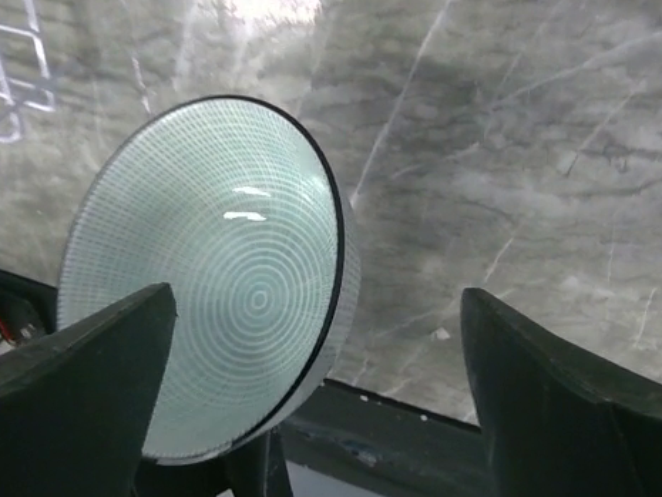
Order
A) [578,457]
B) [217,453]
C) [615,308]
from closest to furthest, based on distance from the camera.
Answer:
[578,457], [217,453], [615,308]

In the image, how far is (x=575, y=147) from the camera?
8.75 inches

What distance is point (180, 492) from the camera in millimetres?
247

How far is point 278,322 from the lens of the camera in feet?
0.663

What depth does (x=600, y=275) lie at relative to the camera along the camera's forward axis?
0.254 metres

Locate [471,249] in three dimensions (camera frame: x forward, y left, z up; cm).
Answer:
(27.3, -6.9, -0.1)

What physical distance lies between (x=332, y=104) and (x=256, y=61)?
41 millimetres

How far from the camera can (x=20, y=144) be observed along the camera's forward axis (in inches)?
14.36

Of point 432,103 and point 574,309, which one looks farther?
point 574,309

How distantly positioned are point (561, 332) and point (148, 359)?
0.723 feet

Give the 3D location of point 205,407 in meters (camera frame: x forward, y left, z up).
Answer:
(0.187, 0.041, -0.053)

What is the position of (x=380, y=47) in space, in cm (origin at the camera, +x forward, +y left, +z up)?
(22.9, -2.1, 8.3)

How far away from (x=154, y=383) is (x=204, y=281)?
8.1 centimetres

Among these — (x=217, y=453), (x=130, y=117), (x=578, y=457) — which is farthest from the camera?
(x=130, y=117)

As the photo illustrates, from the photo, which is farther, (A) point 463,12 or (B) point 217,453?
(A) point 463,12

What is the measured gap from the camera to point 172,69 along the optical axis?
27.7 cm

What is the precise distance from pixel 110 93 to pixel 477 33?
201 millimetres

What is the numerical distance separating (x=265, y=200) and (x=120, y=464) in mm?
108

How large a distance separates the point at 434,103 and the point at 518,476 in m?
0.169

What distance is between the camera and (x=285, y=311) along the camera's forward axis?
0.201 metres

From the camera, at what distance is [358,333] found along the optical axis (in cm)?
34.5

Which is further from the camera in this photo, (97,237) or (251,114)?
(97,237)

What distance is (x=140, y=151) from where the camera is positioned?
198mm
